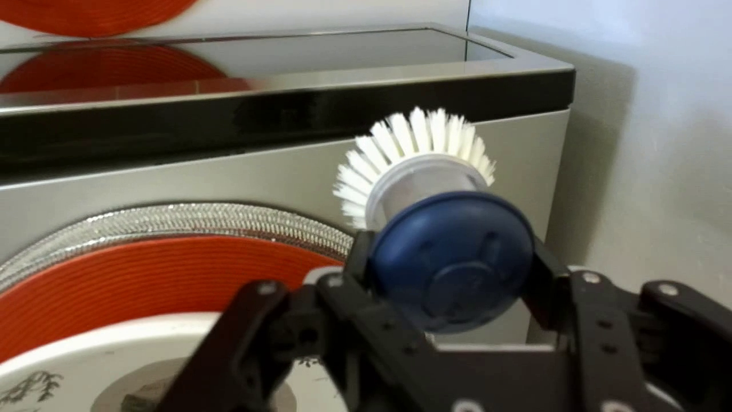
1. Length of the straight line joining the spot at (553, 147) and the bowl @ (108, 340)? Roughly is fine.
Roughly 12 inches.
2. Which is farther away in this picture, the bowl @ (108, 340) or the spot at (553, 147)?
That would be the spot at (553, 147).
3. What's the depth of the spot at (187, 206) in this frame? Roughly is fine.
Looks like 10 inches.
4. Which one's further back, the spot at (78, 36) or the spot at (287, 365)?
I'd go with the spot at (78, 36).
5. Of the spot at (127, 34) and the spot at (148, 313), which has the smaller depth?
The spot at (148, 313) is nearer the lens.
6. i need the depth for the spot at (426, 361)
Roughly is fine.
Roughly 3 inches.
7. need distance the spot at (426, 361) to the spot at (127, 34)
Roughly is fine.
approx 21 inches
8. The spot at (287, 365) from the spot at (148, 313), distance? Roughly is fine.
roughly 8 inches
